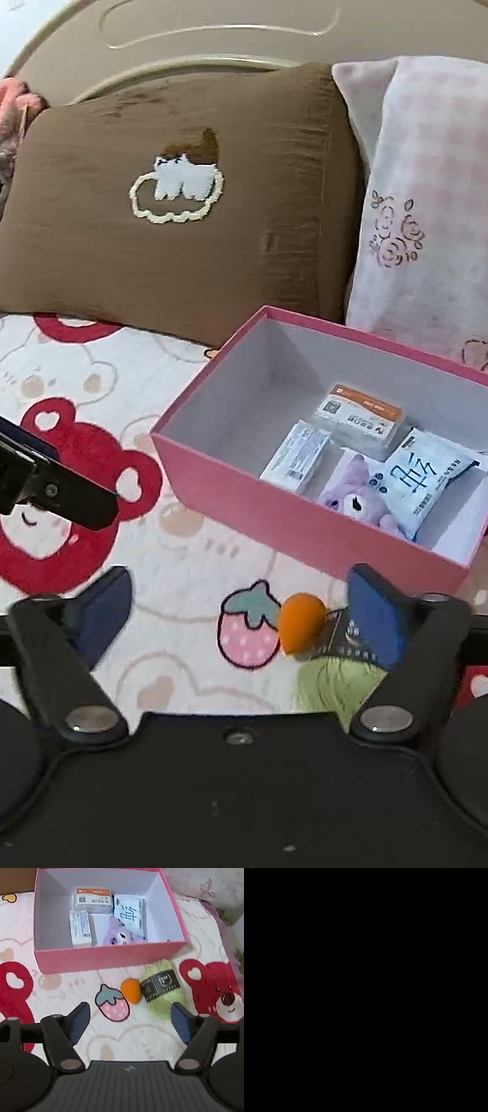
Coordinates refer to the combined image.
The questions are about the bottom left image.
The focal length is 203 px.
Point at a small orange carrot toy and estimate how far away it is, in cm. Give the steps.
Location: (131, 991)
Edge pixels: (128, 978), (133, 1004)
Size in the image = sqrt((133 - 128)^2 + (1004 - 978)^2) = 26 px
Real size: about 5.5 cm
Depth = focal length * real size / size in the image = 203 * 5.5 / 26 = 42.9 cm
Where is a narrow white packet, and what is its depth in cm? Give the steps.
Location: (80, 925)
Edge pixels: (70, 929), (90, 927)
Size in the image = sqrt((90 - 70)^2 + (929 - 927)^2) = 20 px
Real size: about 4.4 cm
Depth = focal length * real size / size in the image = 203 * 4.4 / 20 = 44.7 cm
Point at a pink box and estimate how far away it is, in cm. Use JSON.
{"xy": [108, 957], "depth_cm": 37.4}
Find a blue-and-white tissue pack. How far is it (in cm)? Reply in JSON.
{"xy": [130, 916], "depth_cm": 47.4}
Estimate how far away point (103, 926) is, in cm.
46.5
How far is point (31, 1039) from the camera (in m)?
0.089
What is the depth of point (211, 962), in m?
0.531
